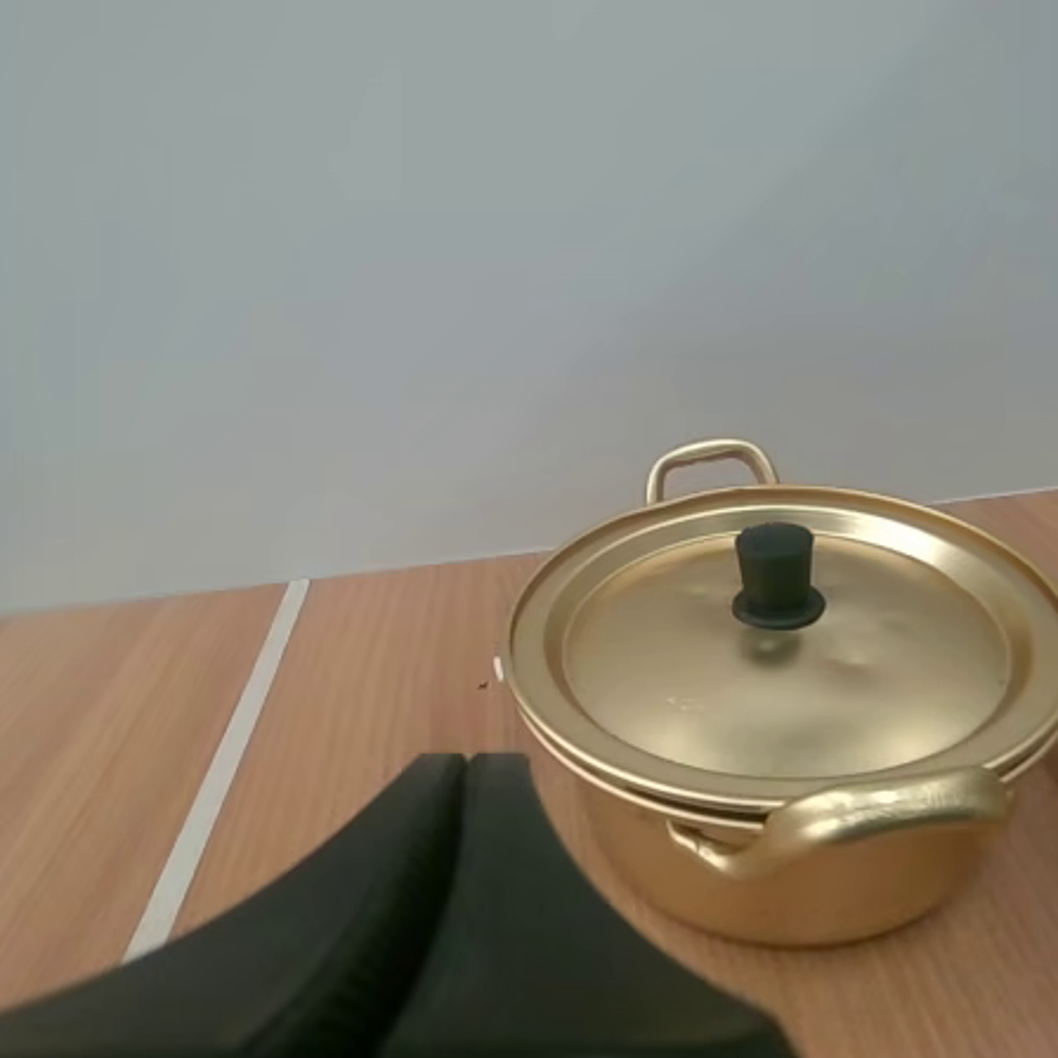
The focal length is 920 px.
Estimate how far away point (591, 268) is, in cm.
42.3
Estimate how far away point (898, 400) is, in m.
0.462
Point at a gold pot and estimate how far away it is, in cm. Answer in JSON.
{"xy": [801, 754], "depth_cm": 23.4}
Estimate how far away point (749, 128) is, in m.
0.394
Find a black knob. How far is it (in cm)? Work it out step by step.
Position in the image: (778, 572)
Edges: (779, 523), (779, 629)
Size in pixels = 629 − 523 = 106 px
Real size ≈ 3.2 cm
Depth = focal length × real size / size in pixels = 920 × 3.2 / 106 = 27.8 cm
